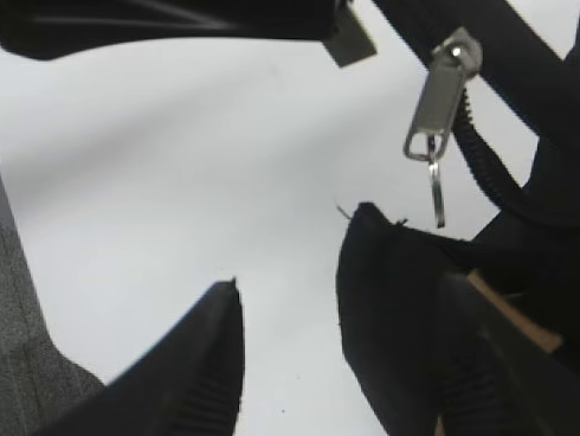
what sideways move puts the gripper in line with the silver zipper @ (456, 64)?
right: 2.3cm
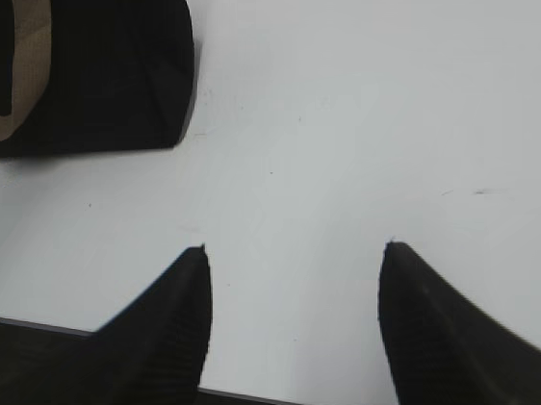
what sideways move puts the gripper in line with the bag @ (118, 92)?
left: 13.5cm
